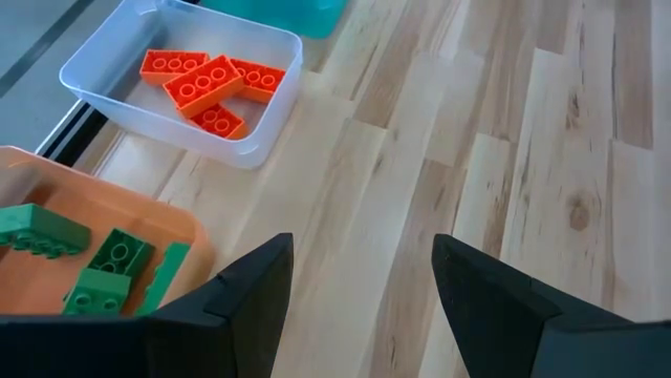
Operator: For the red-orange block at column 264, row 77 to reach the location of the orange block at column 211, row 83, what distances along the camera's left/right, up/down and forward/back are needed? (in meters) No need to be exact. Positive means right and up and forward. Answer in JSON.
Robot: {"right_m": -0.05, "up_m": -0.01, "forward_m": -0.02}
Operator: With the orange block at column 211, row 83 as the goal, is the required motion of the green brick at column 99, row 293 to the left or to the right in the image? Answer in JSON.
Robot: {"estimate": "right"}
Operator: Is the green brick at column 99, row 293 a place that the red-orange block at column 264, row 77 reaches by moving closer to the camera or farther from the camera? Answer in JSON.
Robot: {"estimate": "closer"}
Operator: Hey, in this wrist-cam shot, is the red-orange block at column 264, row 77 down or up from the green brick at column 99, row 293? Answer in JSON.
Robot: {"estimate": "up"}
